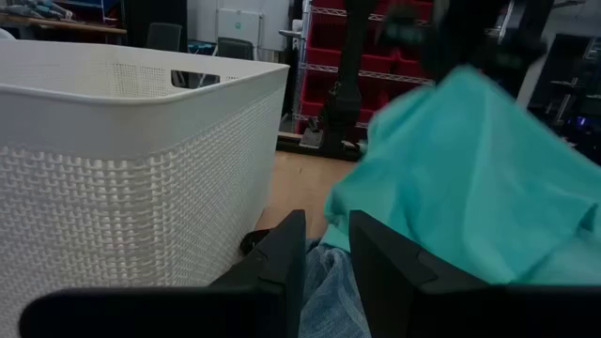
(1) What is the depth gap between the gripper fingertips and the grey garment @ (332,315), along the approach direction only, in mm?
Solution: Approximately 108mm.
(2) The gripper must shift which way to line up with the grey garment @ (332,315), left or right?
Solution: Right.
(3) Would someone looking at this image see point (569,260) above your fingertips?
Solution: No.
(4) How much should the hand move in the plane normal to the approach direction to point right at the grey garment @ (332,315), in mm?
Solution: Right: 15mm, then down: 151mm.
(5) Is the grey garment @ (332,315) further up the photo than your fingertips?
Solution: No.
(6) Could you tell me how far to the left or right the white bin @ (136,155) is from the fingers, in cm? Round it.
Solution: Left: 7cm.
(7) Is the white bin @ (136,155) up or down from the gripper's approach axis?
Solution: Up.
